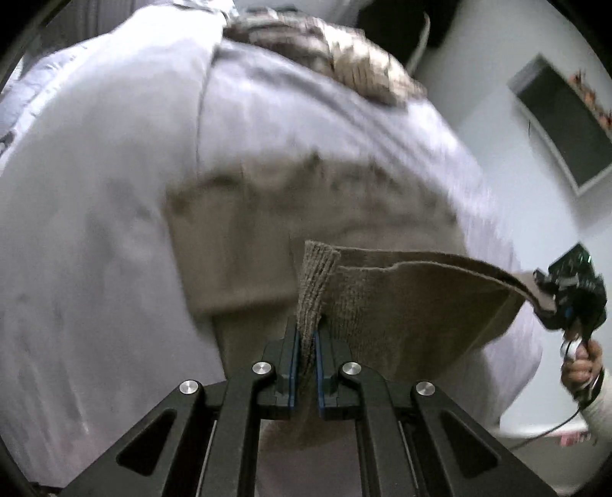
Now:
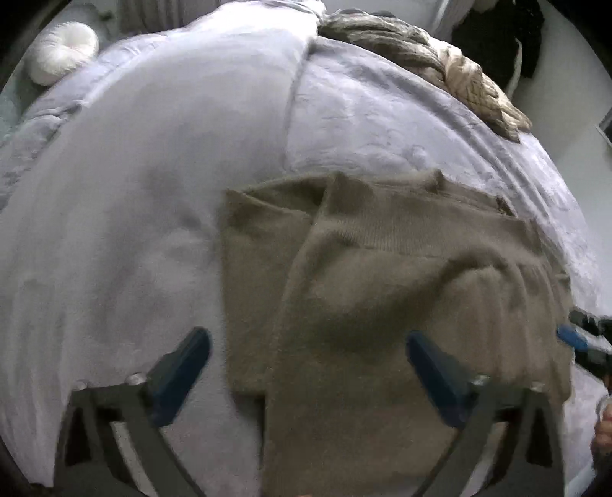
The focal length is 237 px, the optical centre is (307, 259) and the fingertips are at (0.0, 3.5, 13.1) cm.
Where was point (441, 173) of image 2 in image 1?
[318, 153]
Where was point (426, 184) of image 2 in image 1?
[305, 164]
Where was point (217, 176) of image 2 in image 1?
[156, 180]
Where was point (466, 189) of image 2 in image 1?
[340, 162]
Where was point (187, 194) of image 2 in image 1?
[138, 195]
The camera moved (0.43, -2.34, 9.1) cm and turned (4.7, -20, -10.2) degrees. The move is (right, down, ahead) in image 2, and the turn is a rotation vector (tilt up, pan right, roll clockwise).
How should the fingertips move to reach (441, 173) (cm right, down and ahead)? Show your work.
In image 1: (318, 153)
Lens distortion: too large to triangulate
Depth: about 22.5 cm
Right of the camera: about 15.3 cm
Down from the camera: about -9.7 cm
From the fingertips = (right, down, depth) - fingertips = (15.3, -9.7, 22.5) - (0.0, 3.5, 13.1) = (15.3, -13.2, 9.4) cm
Would closing now pinch that exact spot? no
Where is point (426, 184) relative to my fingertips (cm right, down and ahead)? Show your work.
In image 1: (305, 164)
Lens distortion: too large to triangulate
Depth: about 21.5 cm
Right of the camera: about 12.4 cm
Down from the camera: about -7.8 cm
From the fingertips = (right, down, depth) - fingertips = (12.4, -7.8, 21.5) - (0.0, 3.5, 13.1) = (12.4, -11.3, 8.4) cm
Would closing now pinch that exact spot? no
